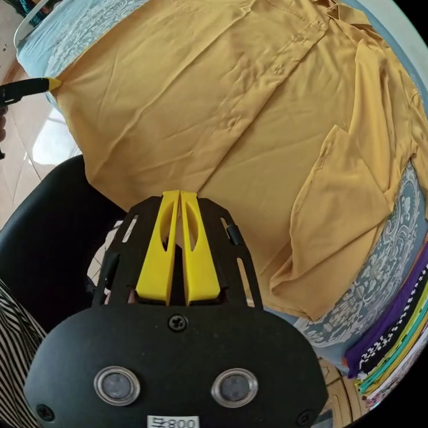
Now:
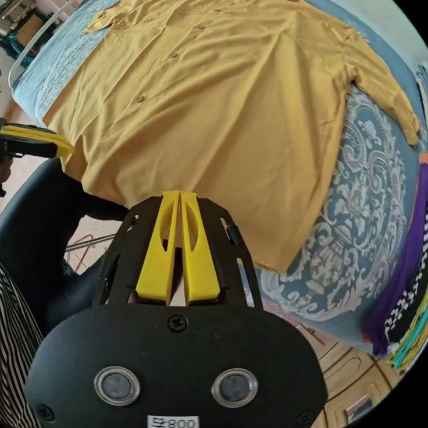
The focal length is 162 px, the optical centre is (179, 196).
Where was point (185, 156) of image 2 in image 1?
[270, 212]
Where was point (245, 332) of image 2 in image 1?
on the gripper
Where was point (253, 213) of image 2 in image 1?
[310, 275]
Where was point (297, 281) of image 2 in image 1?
[318, 323]
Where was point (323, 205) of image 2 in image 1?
[356, 270]
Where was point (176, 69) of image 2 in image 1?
[270, 83]
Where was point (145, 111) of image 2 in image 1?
[228, 134]
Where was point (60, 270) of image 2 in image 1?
[84, 292]
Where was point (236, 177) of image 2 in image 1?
[309, 243]
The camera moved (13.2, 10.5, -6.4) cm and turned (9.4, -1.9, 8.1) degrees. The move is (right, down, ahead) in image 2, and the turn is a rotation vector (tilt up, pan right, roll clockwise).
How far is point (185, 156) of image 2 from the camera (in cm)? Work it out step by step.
Match in image 1: (270, 212)
Lens distortion: too large to triangulate
Depth by eye ≈ 26.7 cm
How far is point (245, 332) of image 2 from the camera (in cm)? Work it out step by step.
Match in image 1: it moves with the camera, so can't triangulate
Depth by eye ≈ 4.1 cm
